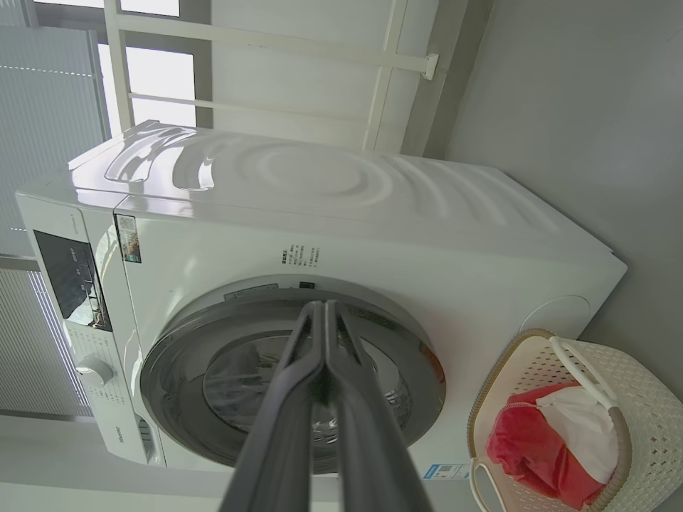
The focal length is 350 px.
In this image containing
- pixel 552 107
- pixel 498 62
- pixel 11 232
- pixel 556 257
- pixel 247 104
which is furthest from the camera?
pixel 11 232

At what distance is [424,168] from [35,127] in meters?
1.48

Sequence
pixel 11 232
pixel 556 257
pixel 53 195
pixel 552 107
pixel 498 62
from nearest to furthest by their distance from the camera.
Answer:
pixel 53 195 < pixel 556 257 < pixel 552 107 < pixel 498 62 < pixel 11 232

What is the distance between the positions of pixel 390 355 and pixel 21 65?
1.60 m

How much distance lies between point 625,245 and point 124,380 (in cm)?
78.3

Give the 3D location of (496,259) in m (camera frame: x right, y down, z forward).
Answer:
(0.191, 0.004, 0.452)

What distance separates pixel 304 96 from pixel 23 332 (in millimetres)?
1947

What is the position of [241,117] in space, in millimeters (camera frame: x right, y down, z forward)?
(-335, -461, 1125)

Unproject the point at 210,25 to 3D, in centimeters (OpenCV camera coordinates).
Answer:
(-39.2, -69.0, 98.8)

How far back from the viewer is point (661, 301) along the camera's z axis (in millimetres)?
455

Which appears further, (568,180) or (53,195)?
(568,180)

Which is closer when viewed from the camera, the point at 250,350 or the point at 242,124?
the point at 250,350

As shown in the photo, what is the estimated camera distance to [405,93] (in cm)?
113.3

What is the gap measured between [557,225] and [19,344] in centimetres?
249.2

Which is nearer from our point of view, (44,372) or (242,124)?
(242,124)

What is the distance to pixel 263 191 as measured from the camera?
0.49 m

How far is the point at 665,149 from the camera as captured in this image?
46.5cm

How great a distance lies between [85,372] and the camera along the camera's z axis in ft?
1.67

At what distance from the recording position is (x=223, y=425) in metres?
0.58

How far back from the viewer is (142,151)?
1.762 ft

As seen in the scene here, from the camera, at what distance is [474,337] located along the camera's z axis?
52.6cm

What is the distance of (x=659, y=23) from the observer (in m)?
0.48

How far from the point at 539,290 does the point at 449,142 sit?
732 millimetres
